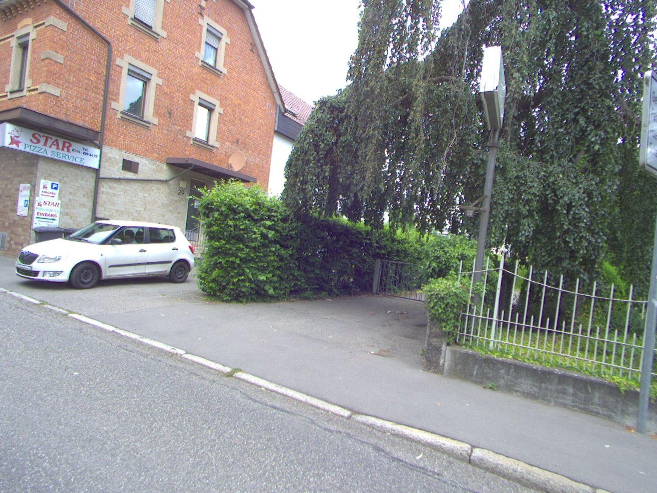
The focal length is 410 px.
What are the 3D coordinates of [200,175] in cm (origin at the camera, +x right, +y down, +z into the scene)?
(-521, -276, 1662)

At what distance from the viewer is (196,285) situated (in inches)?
429

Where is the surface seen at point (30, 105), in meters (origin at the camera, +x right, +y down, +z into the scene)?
(-8.84, -4.01, 12.22)

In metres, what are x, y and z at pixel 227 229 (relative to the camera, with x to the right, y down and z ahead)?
(-2.16, -0.35, 8.66)

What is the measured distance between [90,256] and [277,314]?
14.2 feet

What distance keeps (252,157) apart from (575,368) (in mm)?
16671

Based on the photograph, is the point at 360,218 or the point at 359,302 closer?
the point at 359,302

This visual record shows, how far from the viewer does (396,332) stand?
26.1 feet

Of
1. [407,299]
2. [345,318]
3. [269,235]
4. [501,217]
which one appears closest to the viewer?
[501,217]

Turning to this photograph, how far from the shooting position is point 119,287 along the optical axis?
30.6 feet

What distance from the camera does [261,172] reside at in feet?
64.8

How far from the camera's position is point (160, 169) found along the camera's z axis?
15.0m

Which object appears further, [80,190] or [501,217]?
[80,190]

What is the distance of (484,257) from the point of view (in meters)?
5.71

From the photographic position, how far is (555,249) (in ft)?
25.5

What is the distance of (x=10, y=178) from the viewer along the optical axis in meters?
12.6

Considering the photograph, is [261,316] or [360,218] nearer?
[261,316]

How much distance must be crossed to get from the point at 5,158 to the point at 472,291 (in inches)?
568

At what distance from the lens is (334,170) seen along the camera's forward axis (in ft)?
35.5

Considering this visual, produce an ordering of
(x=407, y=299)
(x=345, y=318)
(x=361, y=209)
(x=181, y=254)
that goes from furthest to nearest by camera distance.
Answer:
(x=407, y=299) → (x=361, y=209) → (x=181, y=254) → (x=345, y=318)

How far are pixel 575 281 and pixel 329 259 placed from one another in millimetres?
6423

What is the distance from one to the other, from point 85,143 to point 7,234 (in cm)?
349

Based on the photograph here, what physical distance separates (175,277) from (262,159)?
10.3m
